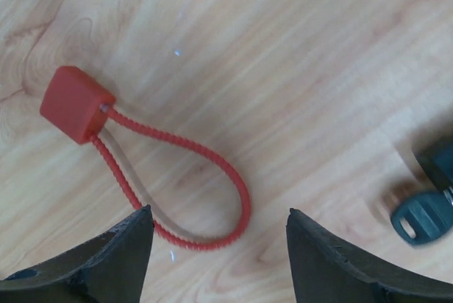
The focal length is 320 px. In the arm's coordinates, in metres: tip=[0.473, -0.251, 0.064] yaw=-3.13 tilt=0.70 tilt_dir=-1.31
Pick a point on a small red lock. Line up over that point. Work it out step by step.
Small red lock: pixel (77, 96)
Where the gripper would land: (235, 191)
Error right in the picture: about -0.083 m
Error up in the picture: about 0.054 m
Picture right, in the arm's axes = (cos(yaw), sin(yaw)) = (cos(-3.13), sin(-3.13)) = (-1.000, -0.012)
Picture up, in the arm's axes = (-sin(yaw), cos(yaw)) = (0.012, -1.000)
Move = error right * picture right + error up * picture up = -0.083 * (-1.000, -0.012) + 0.054 * (0.012, -1.000) = (0.084, -0.053) m
Goal = tip + move = (0.473, -0.251) + (0.084, -0.053) = (0.557, -0.304) m
Length of the move = sqrt(0.084^2 + (-0.053)^2) = 0.099 m
Lined up before the move (within 0.02 m)? 0.099 >= 0.02, so no
